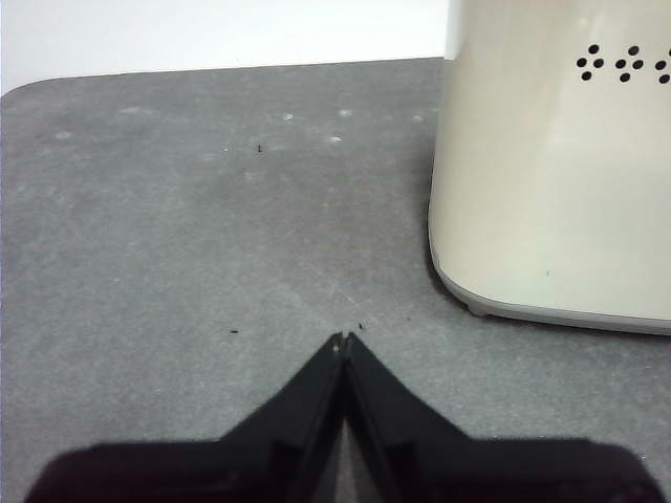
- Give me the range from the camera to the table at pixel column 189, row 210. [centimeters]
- 37.6 centimeters
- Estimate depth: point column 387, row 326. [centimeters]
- 27.2 centimeters
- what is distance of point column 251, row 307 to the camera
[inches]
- 11.3 inches
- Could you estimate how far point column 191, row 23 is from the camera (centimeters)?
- 63.4 centimeters
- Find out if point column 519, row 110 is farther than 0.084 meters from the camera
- yes
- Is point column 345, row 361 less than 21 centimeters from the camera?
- yes
